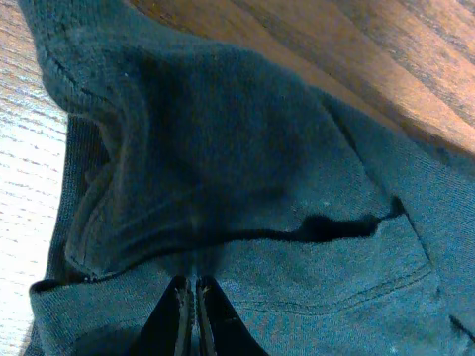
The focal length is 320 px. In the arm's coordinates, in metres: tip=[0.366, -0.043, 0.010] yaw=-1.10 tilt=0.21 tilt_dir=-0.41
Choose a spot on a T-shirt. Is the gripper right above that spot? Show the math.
T-shirt: at (238, 182)
Where the gripper would land: (187, 272)
Error right in the picture: about 0.016 m
Error up in the picture: about 0.030 m
Picture right, in the arm's axes = (cos(yaw), sin(yaw)) = (cos(-1.10), sin(-1.10)) = (0.454, -0.891)
Picture up, in the arm's axes = (-sin(yaw), cos(yaw)) = (0.891, 0.454)
Move = error right * picture right + error up * picture up = 0.016 * (0.454, -0.891) + 0.030 * (0.891, 0.454) = (0.034, -0.001) m
New position = tip + move = (0.366, -0.043) + (0.034, -0.001) = (0.400, -0.044) m
Distance to move = sqrt(0.034^2 + (-0.001)^2) = 0.034 m
Lined up (within 0.02 m)? 0.034 >= 0.02, so no
